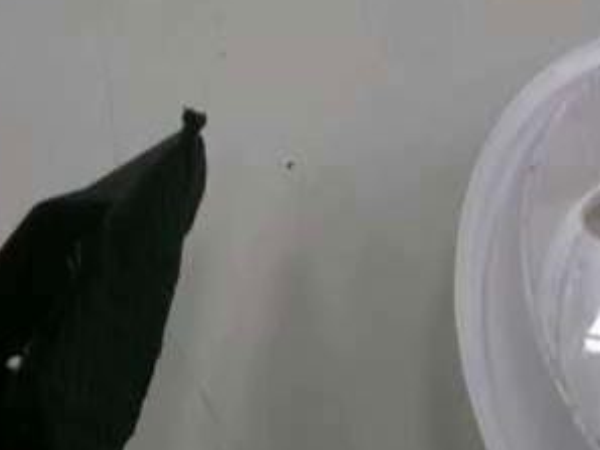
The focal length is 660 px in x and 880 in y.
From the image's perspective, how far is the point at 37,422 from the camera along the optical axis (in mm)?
78

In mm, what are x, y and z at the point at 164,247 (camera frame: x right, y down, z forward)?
(-20, 2, 107)

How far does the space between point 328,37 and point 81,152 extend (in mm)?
61

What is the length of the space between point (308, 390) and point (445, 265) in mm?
31

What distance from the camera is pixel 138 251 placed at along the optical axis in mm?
99

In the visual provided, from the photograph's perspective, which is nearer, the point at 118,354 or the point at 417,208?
the point at 118,354

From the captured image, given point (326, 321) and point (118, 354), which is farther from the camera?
point (326, 321)

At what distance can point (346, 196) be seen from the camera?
5.44 inches

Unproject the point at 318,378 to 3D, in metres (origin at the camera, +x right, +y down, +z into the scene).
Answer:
(0.004, 0.020, 0.119)

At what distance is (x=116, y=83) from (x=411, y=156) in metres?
0.077

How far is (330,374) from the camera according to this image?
11.9cm

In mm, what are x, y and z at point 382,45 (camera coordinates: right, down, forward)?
(21, -33, 159)

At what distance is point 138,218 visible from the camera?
0.324ft

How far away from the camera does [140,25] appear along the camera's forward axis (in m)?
0.180

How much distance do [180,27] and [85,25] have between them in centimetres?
2.7

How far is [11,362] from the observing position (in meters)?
0.077

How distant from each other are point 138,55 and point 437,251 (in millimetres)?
90

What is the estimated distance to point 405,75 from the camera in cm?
15.2

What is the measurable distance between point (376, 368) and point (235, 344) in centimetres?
2.7

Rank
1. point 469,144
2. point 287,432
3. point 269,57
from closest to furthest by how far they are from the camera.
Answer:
point 287,432
point 469,144
point 269,57

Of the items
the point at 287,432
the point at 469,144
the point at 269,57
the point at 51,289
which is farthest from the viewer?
the point at 269,57

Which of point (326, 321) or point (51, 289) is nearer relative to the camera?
point (51, 289)

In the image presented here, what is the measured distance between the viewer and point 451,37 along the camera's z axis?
0.511 ft
